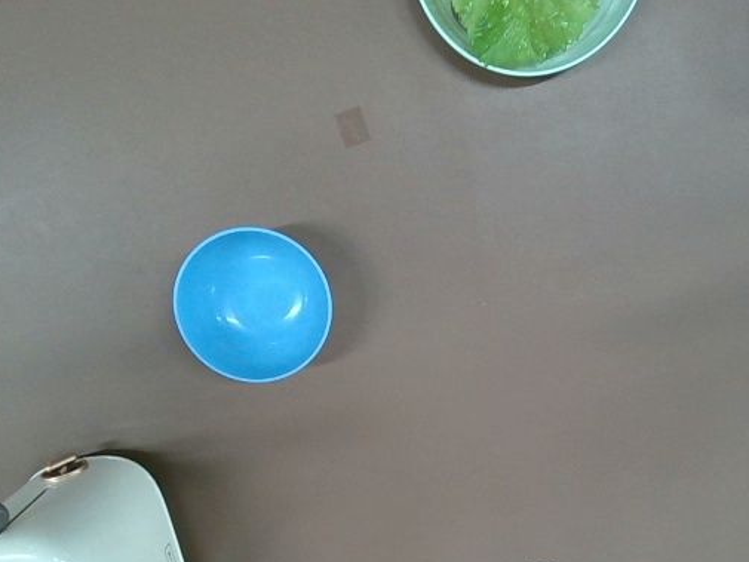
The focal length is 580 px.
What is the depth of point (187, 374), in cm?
55.6
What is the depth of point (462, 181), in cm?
52.1
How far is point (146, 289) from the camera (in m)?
0.533
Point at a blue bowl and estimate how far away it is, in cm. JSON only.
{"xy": [252, 303], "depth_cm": 53.1}
